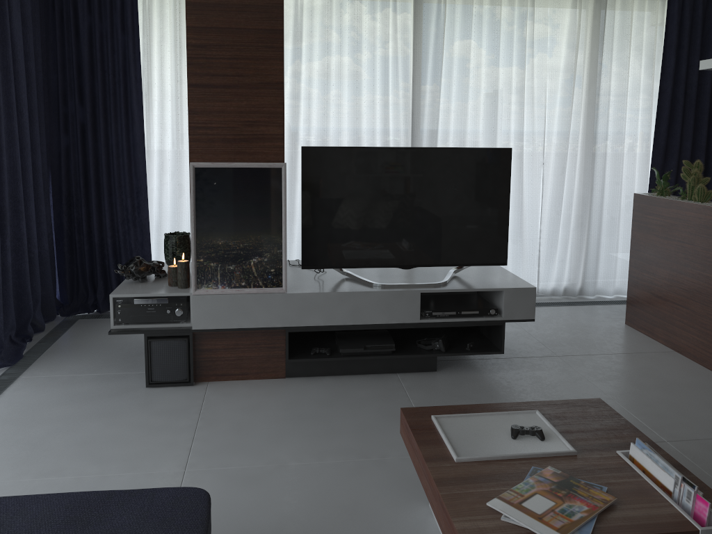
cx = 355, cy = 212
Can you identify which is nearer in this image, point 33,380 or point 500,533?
point 500,533

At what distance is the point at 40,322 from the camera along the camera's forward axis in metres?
4.14

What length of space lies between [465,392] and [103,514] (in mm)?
2021

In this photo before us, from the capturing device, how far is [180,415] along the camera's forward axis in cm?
298

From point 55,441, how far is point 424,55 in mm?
3563

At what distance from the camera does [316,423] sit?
114 inches

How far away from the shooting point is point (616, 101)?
16.6 ft

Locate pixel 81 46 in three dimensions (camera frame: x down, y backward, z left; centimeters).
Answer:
(-118, -436, 195)

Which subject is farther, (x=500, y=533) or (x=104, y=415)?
(x=104, y=415)

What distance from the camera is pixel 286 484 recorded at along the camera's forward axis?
240 cm

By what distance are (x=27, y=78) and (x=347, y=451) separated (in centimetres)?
317

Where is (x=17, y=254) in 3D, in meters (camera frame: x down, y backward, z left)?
(0.27, -3.85, 2.12)

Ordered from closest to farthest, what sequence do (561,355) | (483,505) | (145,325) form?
(483,505), (145,325), (561,355)

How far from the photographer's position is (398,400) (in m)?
3.16

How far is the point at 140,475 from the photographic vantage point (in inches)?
96.7

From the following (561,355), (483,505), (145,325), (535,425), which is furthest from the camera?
(561,355)

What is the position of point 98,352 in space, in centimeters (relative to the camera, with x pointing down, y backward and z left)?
(87, -380, 160)

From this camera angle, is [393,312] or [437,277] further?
[437,277]

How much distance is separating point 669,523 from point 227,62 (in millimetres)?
2685

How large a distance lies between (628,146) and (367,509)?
4.00 meters

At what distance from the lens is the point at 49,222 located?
441cm

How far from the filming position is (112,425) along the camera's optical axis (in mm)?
2870

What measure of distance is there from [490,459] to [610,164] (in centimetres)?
380
